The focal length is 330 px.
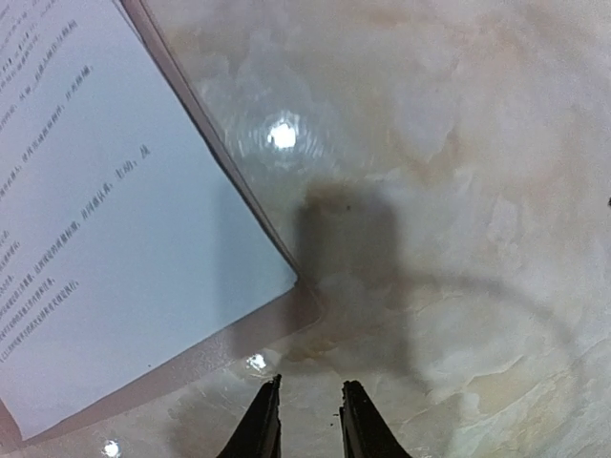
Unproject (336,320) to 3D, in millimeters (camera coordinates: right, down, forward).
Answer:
(11, 34, 117)

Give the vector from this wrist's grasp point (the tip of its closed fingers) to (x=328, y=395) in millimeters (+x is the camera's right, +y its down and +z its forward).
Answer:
(8, 16, 28)

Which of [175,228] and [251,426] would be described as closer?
[251,426]

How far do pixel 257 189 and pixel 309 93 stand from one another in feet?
0.13

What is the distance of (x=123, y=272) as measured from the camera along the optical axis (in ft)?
0.38

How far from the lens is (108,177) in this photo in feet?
0.36

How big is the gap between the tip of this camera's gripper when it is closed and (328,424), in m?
0.04

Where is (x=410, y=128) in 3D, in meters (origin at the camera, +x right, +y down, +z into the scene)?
(0.037, -0.036, 0.110)

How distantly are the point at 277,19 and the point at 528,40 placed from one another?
0.11 m

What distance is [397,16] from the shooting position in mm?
105

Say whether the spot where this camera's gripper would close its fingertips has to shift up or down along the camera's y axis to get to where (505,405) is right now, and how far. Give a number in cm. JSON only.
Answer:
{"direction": "down", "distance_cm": 3.4}

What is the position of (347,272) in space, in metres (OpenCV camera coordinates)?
(0.014, 0.016, 0.115)

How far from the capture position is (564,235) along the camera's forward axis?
11.3 centimetres

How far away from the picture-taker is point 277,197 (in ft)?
0.37

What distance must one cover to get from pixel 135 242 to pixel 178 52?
7.6 cm

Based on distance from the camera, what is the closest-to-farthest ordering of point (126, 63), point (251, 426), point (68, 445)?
point (251, 426)
point (126, 63)
point (68, 445)

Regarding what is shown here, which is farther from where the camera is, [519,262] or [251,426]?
[519,262]

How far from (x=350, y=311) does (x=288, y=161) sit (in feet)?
0.19

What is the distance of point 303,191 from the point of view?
0.11 m

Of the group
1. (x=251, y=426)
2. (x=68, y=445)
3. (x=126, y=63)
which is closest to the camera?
(x=251, y=426)

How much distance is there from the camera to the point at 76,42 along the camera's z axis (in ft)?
0.34

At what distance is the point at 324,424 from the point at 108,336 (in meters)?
0.10

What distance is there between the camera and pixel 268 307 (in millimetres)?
117

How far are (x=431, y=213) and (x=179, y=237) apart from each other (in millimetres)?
92

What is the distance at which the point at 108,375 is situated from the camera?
0.394 ft

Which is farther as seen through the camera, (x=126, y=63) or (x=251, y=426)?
(x=126, y=63)

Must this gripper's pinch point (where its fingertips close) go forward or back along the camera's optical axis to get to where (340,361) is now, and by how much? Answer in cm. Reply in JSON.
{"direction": "forward", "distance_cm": 2.6}
